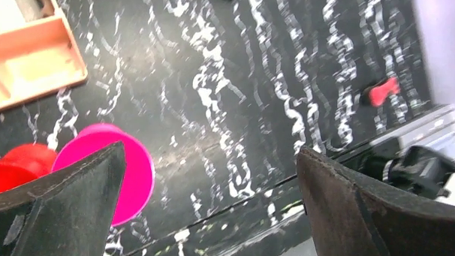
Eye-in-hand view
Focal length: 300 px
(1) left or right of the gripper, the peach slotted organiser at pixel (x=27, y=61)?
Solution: left
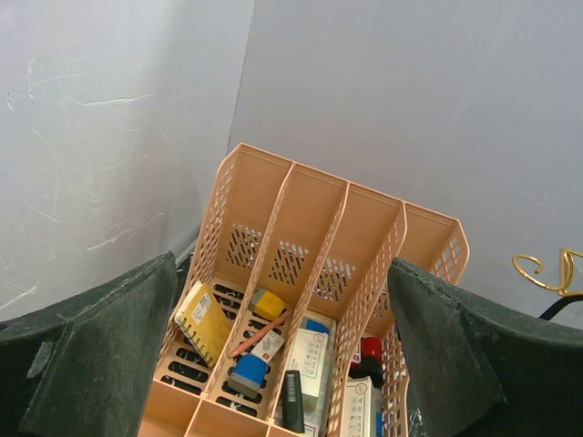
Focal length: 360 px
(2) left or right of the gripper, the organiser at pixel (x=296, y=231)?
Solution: right
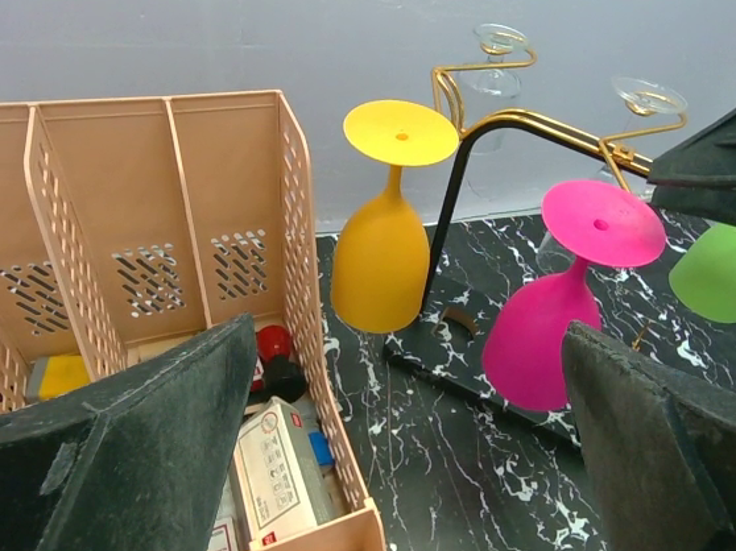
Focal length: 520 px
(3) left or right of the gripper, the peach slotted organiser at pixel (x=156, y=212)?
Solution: left
